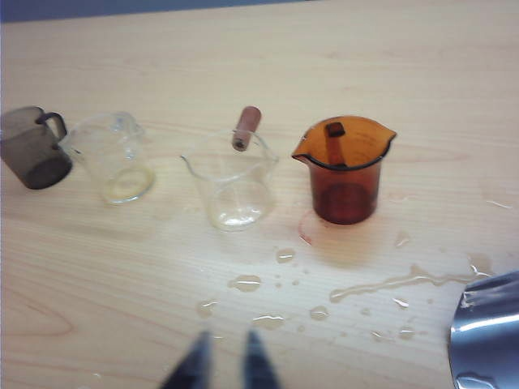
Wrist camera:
Measured from the camera, the short brown stick at 246,127 is 31.4 cm away.
